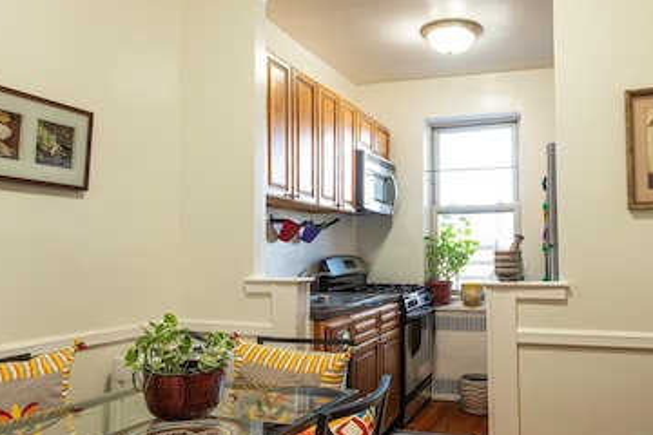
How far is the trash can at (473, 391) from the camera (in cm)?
419.1
